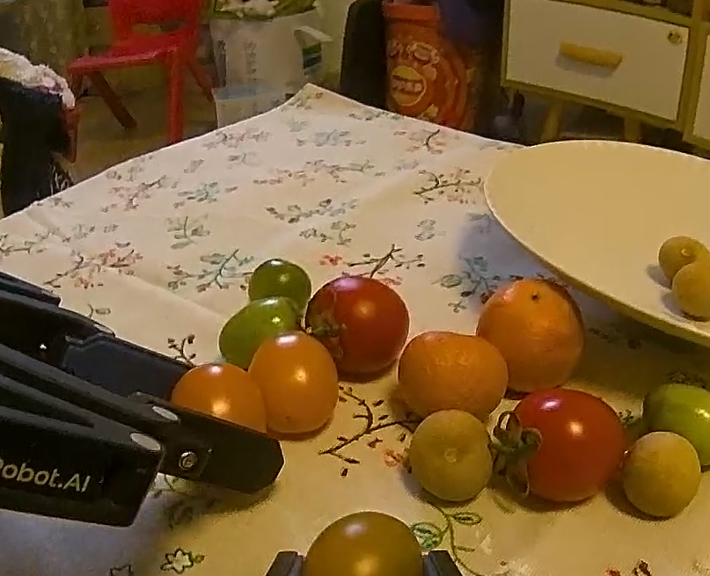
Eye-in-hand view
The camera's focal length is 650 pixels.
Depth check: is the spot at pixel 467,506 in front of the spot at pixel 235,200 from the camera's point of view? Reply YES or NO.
YES
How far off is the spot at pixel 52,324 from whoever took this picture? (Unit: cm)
18
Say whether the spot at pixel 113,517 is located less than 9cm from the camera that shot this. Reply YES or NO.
NO
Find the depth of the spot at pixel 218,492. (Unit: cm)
20
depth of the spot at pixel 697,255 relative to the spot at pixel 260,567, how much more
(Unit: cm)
11
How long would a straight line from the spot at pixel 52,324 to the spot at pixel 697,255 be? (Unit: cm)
27
